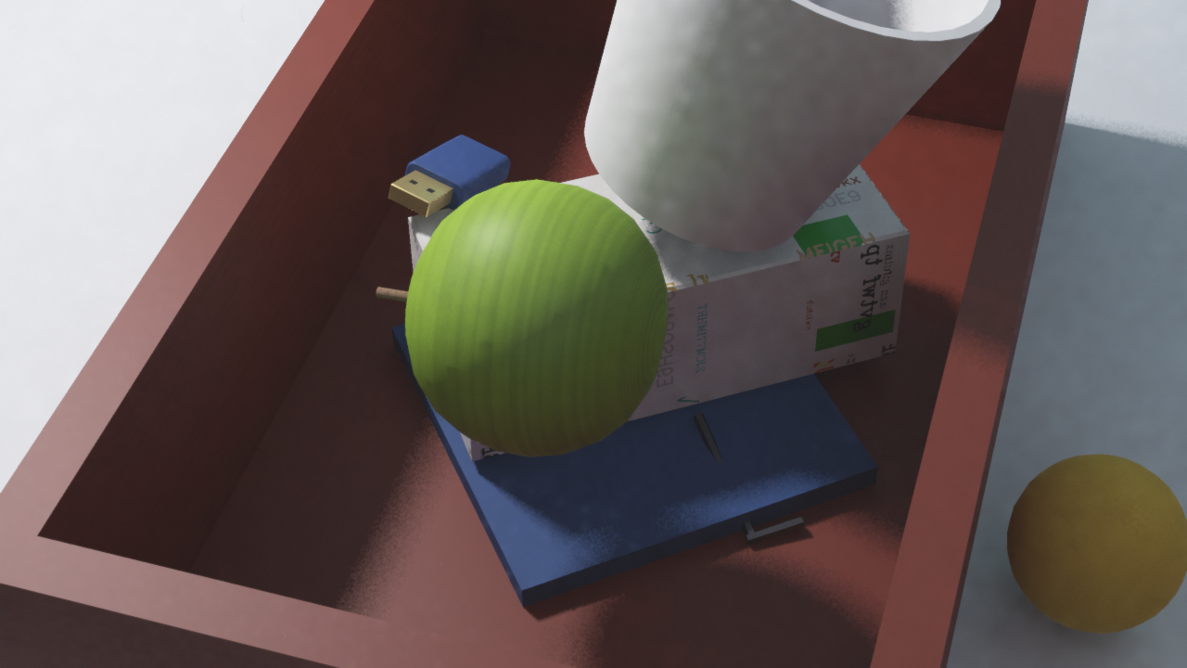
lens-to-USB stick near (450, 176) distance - 51.9 cm.
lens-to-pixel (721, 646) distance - 48.4 cm.
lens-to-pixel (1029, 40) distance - 53.1 cm.
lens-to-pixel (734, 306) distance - 50.9 cm.
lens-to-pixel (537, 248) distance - 43.0 cm.
